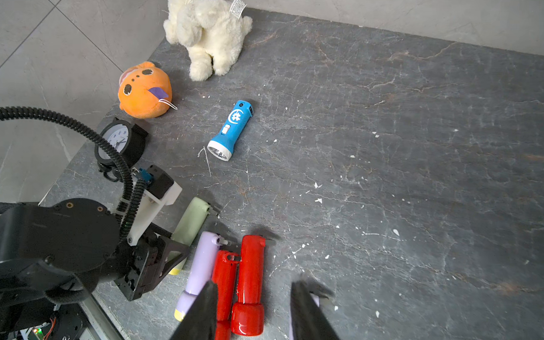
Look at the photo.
Is pixel (102, 98) less than 100 cm away from where the picture was taken? yes
I'd like the distance from the camera to pixel (470, 209). 30 cm
i need the depth for pixel (330, 195) 34 cm
What's the camera depth reading for pixel (145, 206)? 25 cm
Estimate the real-world distance between pixel (330, 195) and pixel (145, 206). 27 cm
i need the depth for pixel (85, 37) 50 cm
How far from pixel (102, 98) is pixel (168, 58)? 24 cm
Now find how far pixel (470, 209) is from pixel (147, 125). 62 cm
